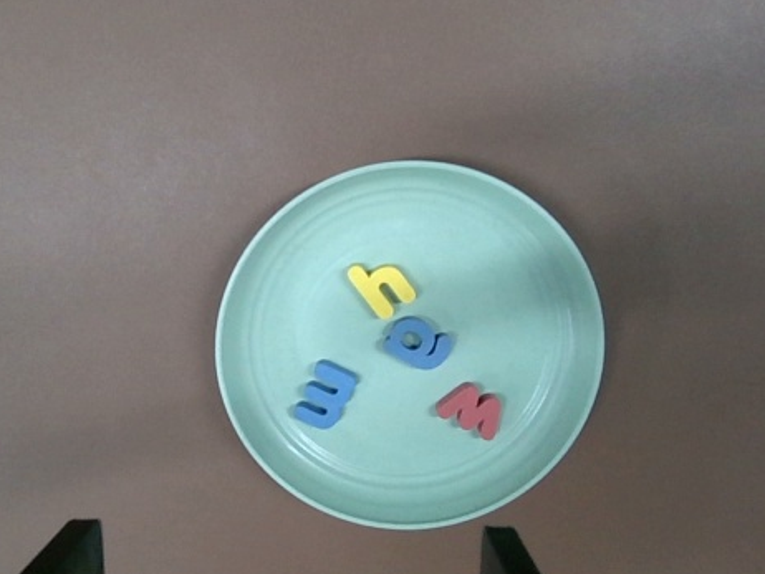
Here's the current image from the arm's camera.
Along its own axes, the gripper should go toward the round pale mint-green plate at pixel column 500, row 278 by 9.8 cm right and 6.6 cm up.
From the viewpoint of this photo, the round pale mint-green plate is 33.9 cm away.
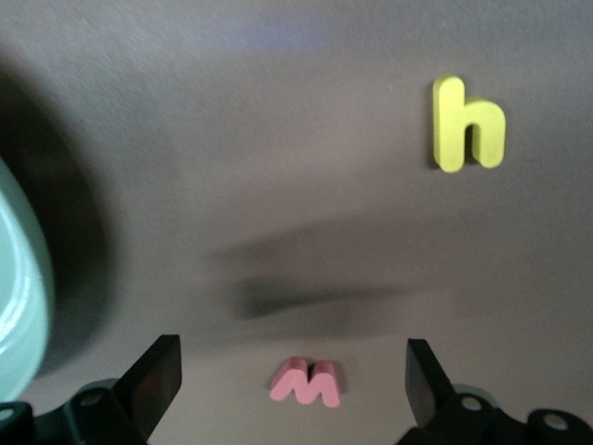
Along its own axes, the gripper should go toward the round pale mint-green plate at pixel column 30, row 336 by 10.8 cm left and 1.2 cm up.
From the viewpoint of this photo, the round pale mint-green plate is 15.6 cm away.
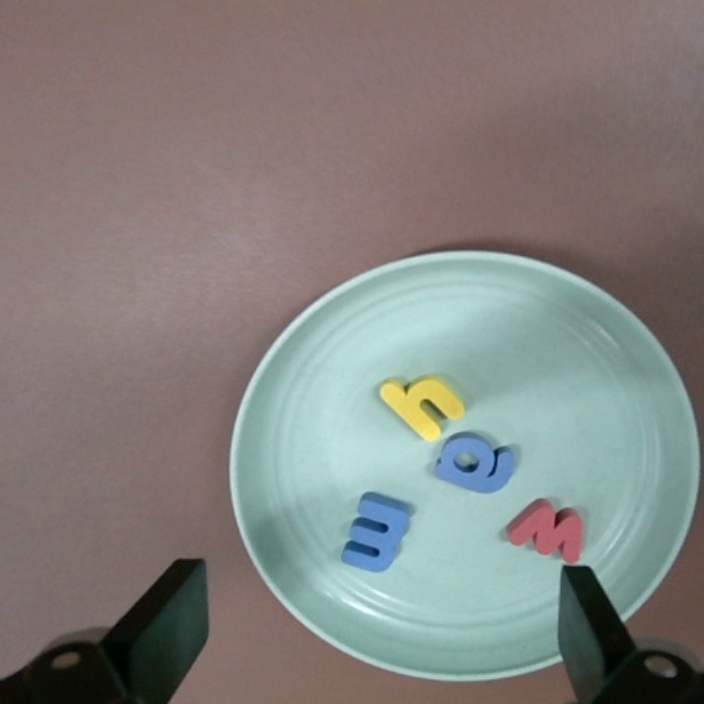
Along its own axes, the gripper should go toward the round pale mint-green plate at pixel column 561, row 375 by 7.1 cm right and 5.0 cm up.
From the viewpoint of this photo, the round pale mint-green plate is 26.3 cm away.
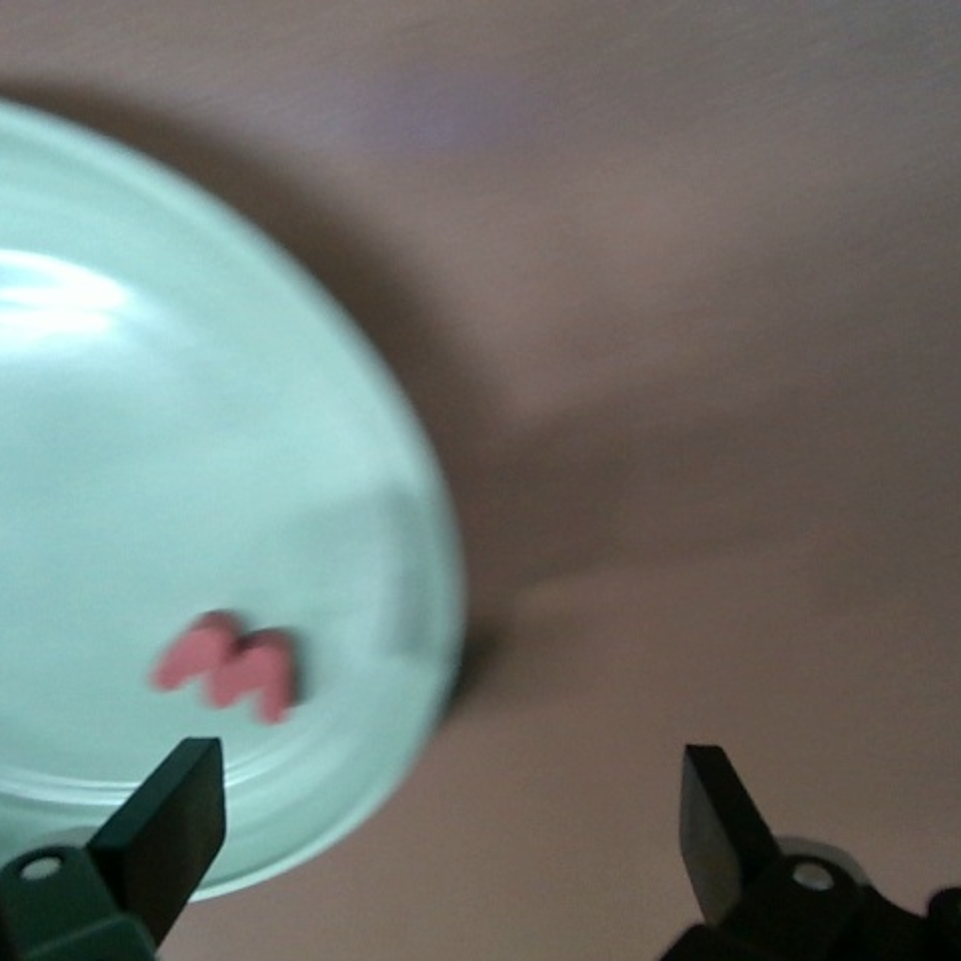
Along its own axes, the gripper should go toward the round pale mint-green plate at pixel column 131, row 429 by 7.4 cm left and 7.5 cm up.
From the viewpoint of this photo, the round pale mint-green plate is 17.4 cm away.
